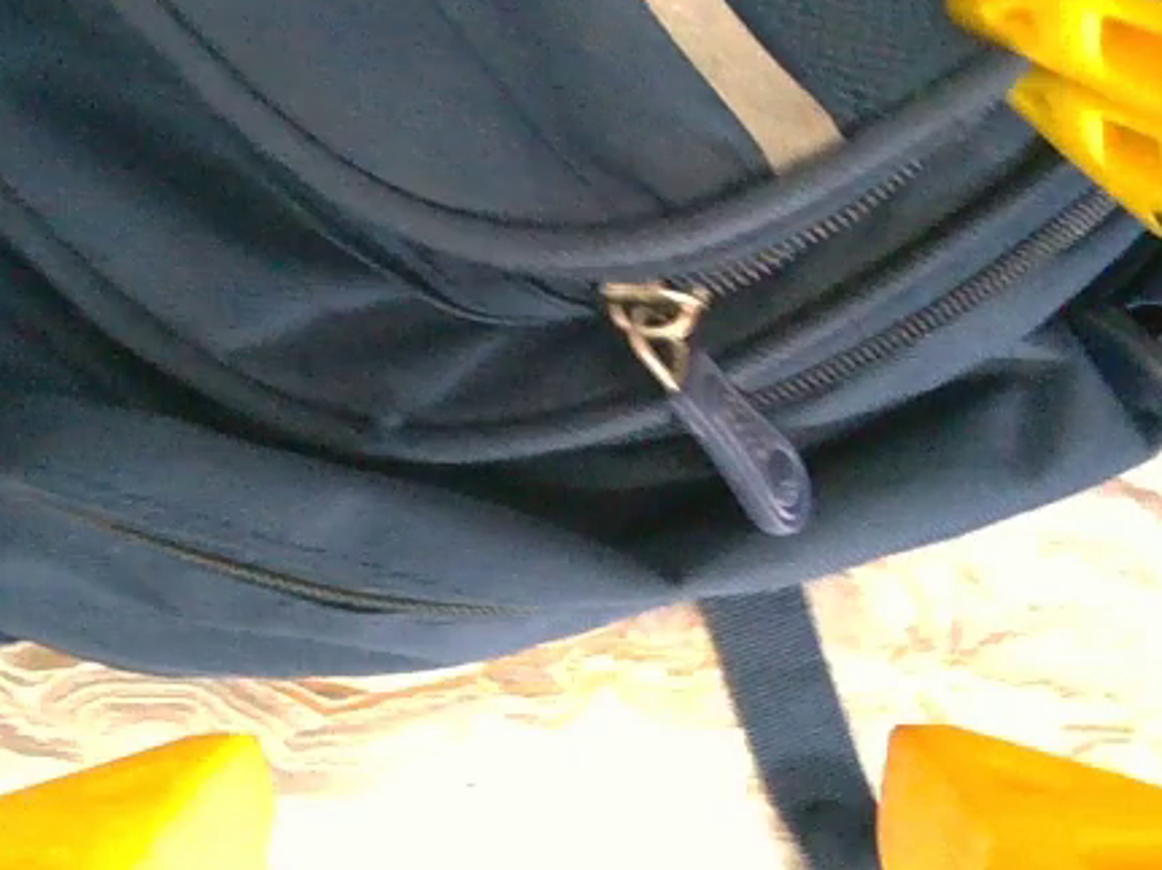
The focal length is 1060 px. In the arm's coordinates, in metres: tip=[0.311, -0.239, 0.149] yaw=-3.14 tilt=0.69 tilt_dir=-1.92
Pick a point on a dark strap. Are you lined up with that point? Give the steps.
Dark strap: pixel (767, 634)
Spot straight below the gripper: (394, 682)
Error right in the image ≈ 0.083 m
Error up in the image ≈ 0.010 m
Image right, in the arm's axes = (cos(yaw), sin(yaw)) = (cos(-3.14), sin(-3.14)) = (-1.000, -0.002)
Image up, in the arm's axes = (-sin(yaw), cos(yaw)) = (0.002, -1.000)
Move = error right * image right + error up * image up = 0.083 * (-1.000, -0.002) + 0.010 * (0.002, -1.000) = (-0.083, -0.010) m
Goal = tip + move = (0.311, -0.239) + (-0.083, -0.010) = (0.228, -0.249) m
Length of the move = sqrt((-0.083)^2 + (-0.010)^2) = 0.084 m
Lined up (within 0.02 m)? 0.084 >= 0.02, so no
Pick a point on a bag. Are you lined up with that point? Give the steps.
Bag: pixel (268, 338)
Spot straight below the gripper: (394, 682)
Error right in the image ≈ -0.029 m
Error up in the image ≈ 0.056 m
Image right, in the arm's axes = (cos(yaw), sin(yaw)) = (cos(-3.14), sin(-3.14)) = (-1.000, -0.002)
Image up, in the arm's axes = (-sin(yaw), cos(yaw)) = (0.002, -1.000)
Move = error right * image right + error up * image up = -0.029 * (-1.000, -0.002) + 0.056 * (0.002, -1.000) = (0.029, -0.056) m
Goal = tip + move = (0.311, -0.239) + (0.029, -0.056) = (0.340, -0.295) m
Length of the move = sqrt(0.029^2 + (-0.056)^2) = 0.063 m
Lined up (within 0.02 m)? 0.063 >= 0.02, so no
